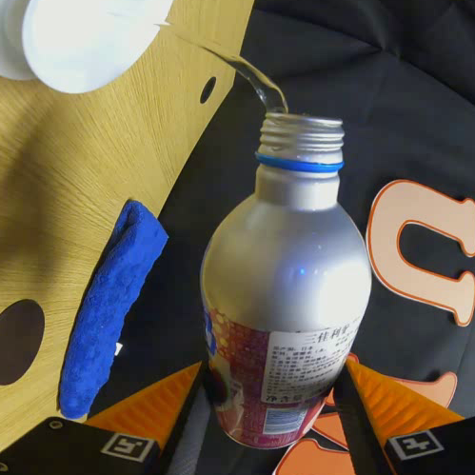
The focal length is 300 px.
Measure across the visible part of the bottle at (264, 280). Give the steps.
True size ≈ 5.2 cm
Edge pixels: (200, 287), (370, 270)
Apparent size = √((370 - 200)² + (287 - 270)²) = 171 px
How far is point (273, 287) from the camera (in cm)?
7.9
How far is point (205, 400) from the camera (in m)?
0.113
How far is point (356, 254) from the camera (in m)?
0.087
